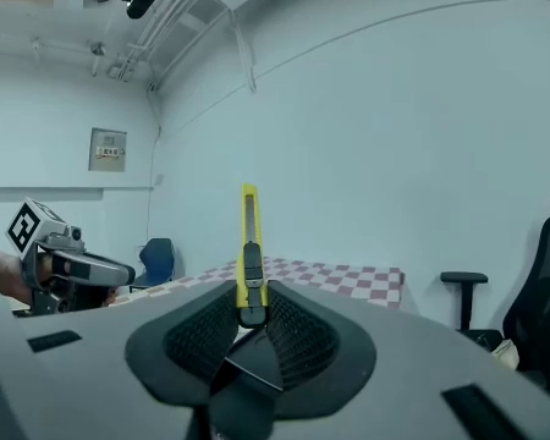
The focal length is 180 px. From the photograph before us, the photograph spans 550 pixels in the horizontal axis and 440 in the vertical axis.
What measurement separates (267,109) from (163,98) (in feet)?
6.591

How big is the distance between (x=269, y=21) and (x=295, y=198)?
4.925ft

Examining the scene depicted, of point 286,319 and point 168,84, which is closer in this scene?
point 286,319

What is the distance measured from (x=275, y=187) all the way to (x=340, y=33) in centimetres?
111.8

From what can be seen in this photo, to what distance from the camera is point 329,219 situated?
106.5 centimetres

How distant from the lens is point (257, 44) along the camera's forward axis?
1.105 m

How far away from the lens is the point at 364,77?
80.2cm

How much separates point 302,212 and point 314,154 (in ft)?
1.178

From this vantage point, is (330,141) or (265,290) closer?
(265,290)

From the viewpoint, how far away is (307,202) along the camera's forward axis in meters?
1.121

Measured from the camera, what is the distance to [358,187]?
95.0 centimetres

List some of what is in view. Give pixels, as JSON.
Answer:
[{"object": "knife", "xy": [249, 245]}]

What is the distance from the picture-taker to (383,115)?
0.806 meters

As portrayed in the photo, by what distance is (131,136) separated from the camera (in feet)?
5.976

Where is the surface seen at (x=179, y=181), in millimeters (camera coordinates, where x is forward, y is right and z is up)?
(1882, -1088, 418)

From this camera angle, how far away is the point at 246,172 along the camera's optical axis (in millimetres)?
1341

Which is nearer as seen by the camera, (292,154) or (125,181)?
(292,154)

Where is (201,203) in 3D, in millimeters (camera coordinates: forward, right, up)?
(1687, -715, 149)
